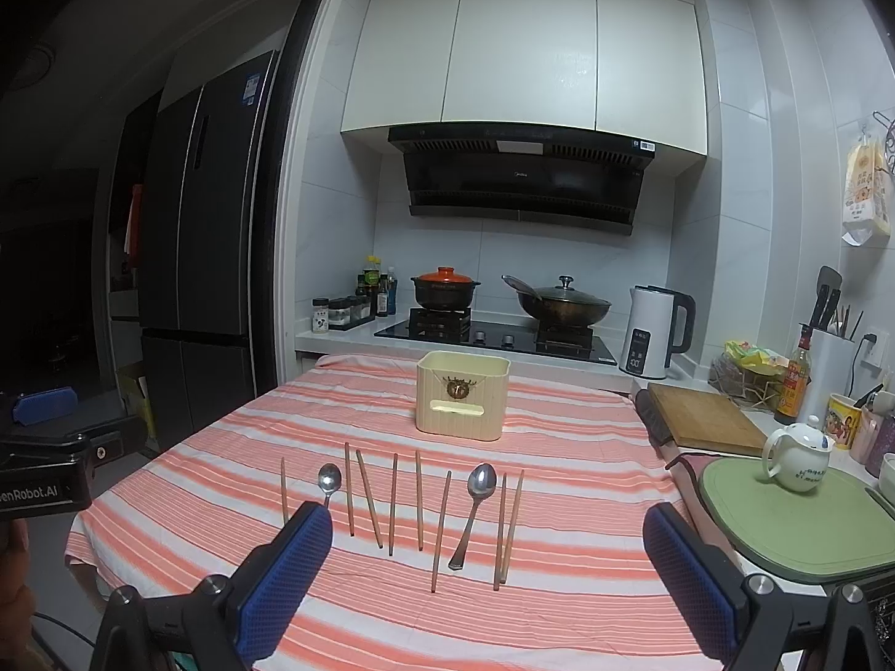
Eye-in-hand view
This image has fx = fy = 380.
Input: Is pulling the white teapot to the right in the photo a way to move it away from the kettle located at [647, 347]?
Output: yes
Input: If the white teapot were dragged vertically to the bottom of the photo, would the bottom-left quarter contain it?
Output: no
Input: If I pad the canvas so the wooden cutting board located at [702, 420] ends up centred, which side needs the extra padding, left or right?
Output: right
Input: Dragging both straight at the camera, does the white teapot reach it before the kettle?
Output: yes
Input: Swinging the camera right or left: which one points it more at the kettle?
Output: right
